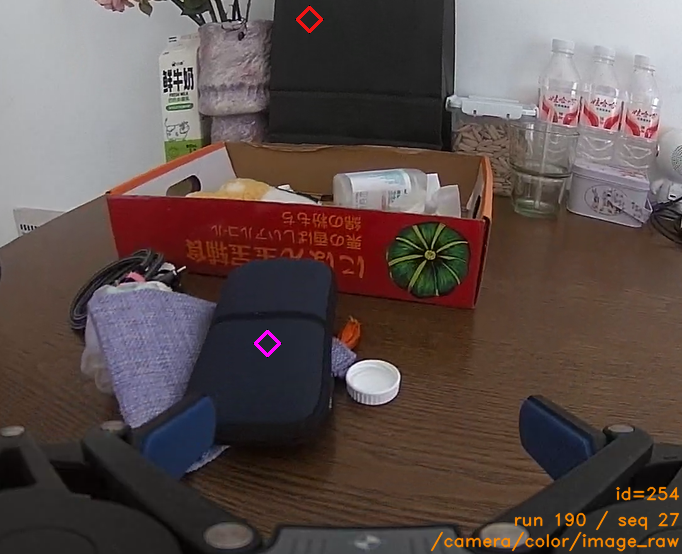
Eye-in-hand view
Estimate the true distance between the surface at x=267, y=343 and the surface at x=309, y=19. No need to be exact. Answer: The real-world distance between the surface at x=267, y=343 and the surface at x=309, y=19 is approximately 53cm.
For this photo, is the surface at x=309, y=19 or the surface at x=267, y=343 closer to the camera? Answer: In the comparison between the surface at x=309, y=19 and the surface at x=267, y=343, the closer to the camera is the surface at x=267, y=343.
